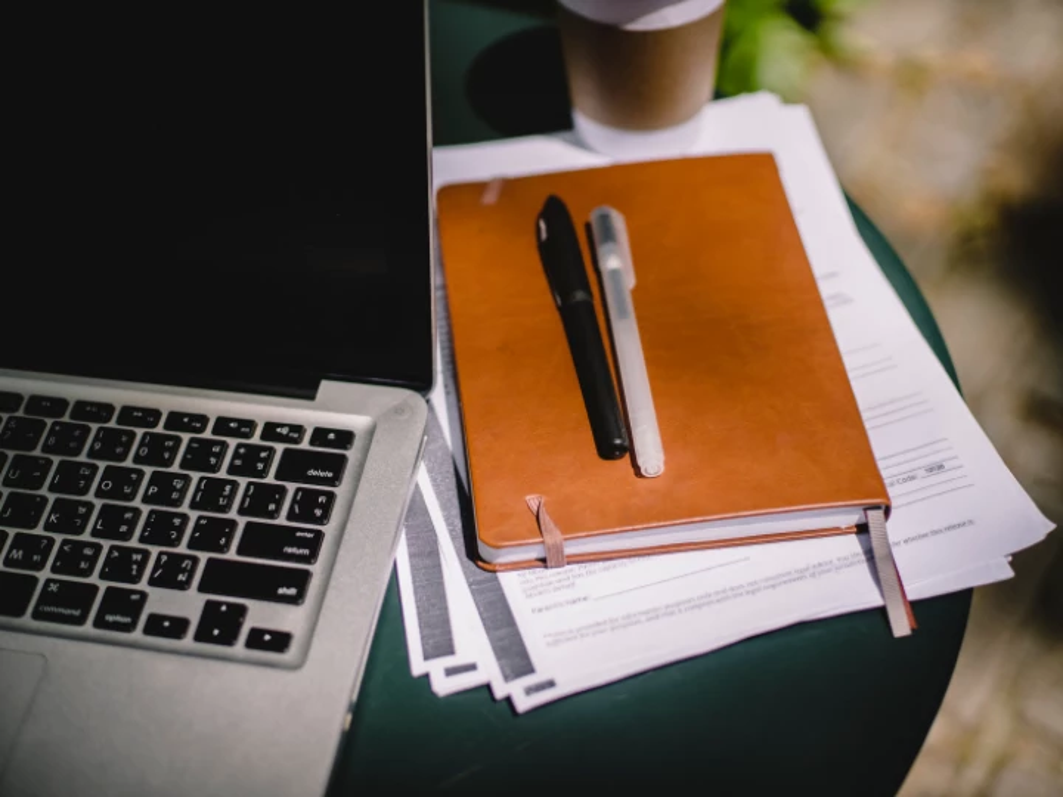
Prompt: Tell me how far into the scene the black pen at <580, 325> sits, measured from the camera.
Response: about 462 mm

Prompt: Tell me how far into the scene the pen cap at <561, 253> sits, measured from the camera.
Response: about 480 mm

Prompt: Tell me how far into the scene the leather cover sits, measured from the camera.
Response: about 469 mm

Prompt: Tell me how far into the scene the shift key at <254, 582> sits, measured from the camera.
Response: about 404 mm

Prompt: Tell me how far into the scene the white pen at <626, 335> sits, measured from the camera.
Response: about 462 mm

Prompt: Tell me how far into the scene point <761, 644> sits, measured from the camera.
Response: about 431 mm

